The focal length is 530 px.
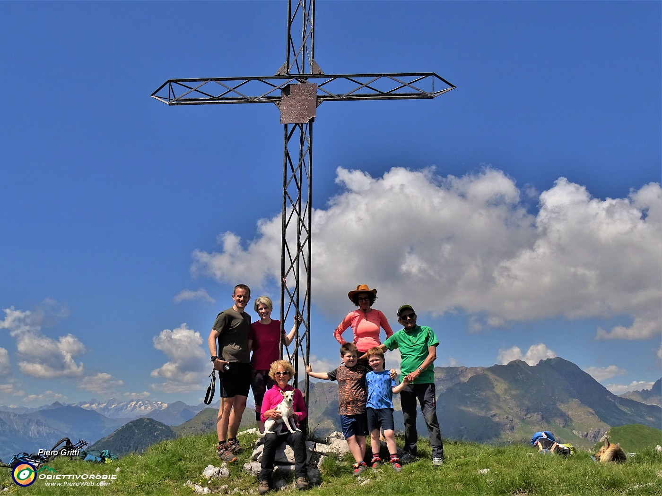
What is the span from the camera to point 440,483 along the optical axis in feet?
26.2

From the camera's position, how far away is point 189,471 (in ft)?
31.2

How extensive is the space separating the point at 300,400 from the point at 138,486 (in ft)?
10.3

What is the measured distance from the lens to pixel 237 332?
9.68 metres

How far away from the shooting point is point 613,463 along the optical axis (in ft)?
30.3

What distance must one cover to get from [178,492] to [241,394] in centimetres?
189

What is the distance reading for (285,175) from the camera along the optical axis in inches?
448

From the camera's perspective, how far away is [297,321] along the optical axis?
10.7 m

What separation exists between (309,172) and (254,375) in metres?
4.35

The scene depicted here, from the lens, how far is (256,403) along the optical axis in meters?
9.88

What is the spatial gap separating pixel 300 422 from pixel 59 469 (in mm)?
4829

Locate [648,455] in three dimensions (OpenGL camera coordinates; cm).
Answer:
(609, -398, -1020)

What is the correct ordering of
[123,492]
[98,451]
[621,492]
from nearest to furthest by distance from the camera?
[621,492] < [123,492] < [98,451]

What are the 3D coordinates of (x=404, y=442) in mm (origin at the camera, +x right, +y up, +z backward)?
(1509, -4002, -10922)

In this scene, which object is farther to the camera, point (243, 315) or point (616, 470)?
point (243, 315)

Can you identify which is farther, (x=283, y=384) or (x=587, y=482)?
(x=283, y=384)

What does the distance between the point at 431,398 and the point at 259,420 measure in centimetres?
329

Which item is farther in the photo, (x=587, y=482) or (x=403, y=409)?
(x=403, y=409)

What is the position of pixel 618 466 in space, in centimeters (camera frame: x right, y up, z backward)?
(464, -354, -859)

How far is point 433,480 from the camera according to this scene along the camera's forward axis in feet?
26.5

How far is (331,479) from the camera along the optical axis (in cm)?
908

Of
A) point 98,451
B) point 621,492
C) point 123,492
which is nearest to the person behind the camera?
point 621,492

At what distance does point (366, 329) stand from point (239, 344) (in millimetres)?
2344
